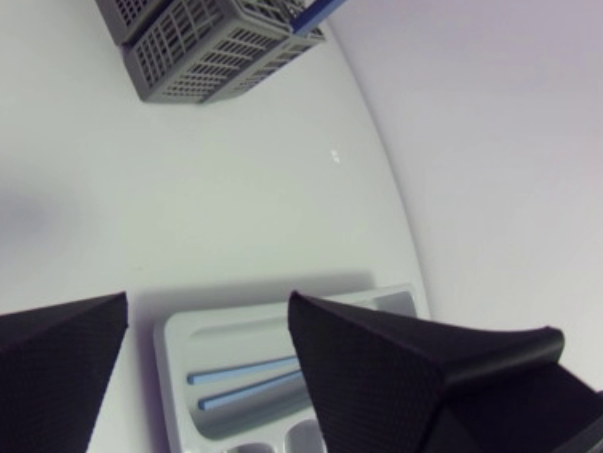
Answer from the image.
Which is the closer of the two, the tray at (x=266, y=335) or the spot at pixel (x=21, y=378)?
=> spot at pixel (x=21, y=378)
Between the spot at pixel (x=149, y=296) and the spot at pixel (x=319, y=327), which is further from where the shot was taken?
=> spot at pixel (x=149, y=296)
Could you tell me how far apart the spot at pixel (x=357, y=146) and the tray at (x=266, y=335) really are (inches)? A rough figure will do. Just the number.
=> 17
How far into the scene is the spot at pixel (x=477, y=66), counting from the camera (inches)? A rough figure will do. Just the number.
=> 26
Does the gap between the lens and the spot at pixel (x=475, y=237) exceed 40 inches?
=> No
